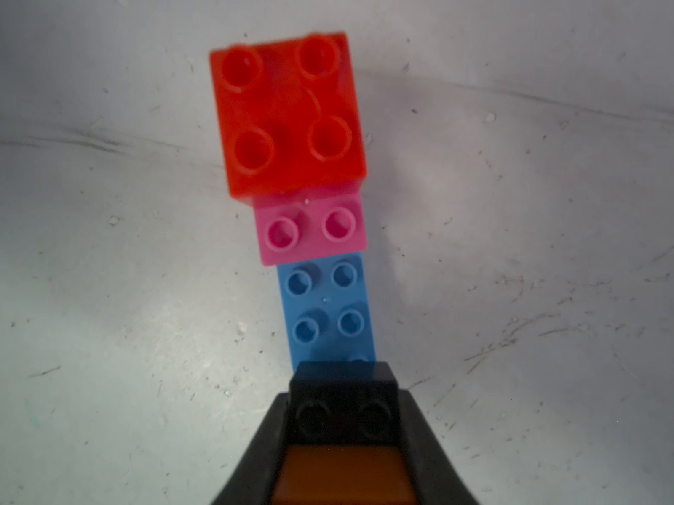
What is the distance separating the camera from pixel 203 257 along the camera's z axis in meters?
0.126

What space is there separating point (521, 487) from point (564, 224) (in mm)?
120

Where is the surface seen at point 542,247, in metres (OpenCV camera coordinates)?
(0.097, -0.002, 0.133)

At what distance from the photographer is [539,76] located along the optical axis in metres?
0.128

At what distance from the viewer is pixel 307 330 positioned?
10.1 cm

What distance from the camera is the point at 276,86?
0.241ft

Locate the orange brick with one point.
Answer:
[343,472]

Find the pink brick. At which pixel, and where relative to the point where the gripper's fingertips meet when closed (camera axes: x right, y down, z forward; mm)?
[313,232], offset (-9, -55, -6)

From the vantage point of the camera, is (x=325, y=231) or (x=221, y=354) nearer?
(x=325, y=231)

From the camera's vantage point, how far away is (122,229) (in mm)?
124

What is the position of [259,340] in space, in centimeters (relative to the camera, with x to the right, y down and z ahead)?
(-3.5, 3.7, 13.0)

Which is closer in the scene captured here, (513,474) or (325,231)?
(325,231)

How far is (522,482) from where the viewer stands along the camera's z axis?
138mm

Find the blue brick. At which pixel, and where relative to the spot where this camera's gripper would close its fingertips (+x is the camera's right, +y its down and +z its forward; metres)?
[326,302], offset (-0.005, -0.033, 0.005)

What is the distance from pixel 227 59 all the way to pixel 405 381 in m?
0.133

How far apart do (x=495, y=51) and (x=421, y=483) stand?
0.512ft

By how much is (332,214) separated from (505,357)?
0.110 metres

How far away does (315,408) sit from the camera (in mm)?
79

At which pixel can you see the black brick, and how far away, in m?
(343, 385), 0.080 m

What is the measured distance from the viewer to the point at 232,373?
13.0cm
